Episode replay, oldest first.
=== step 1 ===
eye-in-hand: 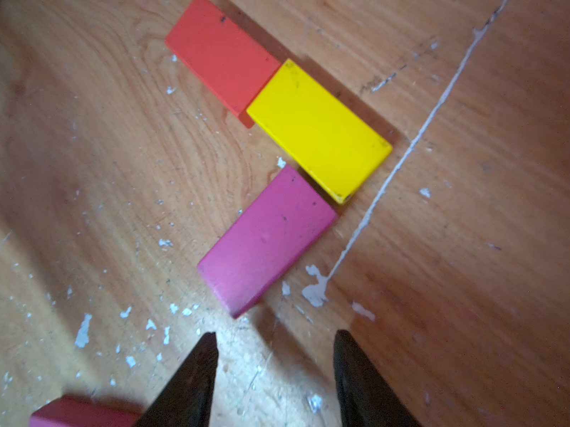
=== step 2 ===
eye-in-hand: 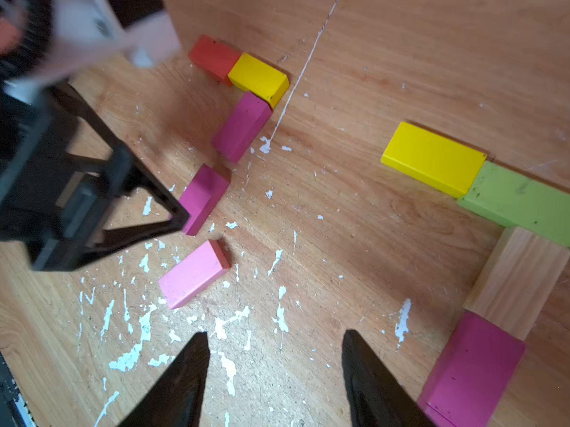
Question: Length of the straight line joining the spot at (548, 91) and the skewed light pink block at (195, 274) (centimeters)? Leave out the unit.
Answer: 30.5

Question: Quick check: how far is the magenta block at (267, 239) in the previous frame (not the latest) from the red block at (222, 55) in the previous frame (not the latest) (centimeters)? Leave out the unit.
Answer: 8.6

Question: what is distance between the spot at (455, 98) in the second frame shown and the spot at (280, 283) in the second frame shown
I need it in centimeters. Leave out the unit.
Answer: 20.1

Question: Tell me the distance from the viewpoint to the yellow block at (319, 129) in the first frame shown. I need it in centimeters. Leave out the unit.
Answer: 10.0

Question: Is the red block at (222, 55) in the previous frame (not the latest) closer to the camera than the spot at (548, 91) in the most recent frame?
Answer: yes

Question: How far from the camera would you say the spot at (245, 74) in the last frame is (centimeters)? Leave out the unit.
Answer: 23.8

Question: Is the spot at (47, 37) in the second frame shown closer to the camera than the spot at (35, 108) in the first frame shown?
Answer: yes

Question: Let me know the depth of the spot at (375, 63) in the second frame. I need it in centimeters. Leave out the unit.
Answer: 22.0

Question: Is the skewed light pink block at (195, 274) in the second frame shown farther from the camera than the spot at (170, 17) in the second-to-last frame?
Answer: yes

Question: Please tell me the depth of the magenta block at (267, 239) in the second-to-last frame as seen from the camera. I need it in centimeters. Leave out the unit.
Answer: 10.1

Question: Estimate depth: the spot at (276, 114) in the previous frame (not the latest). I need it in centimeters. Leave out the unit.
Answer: 10.5

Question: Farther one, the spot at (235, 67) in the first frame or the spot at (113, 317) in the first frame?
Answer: spot at (113, 317) in the first frame

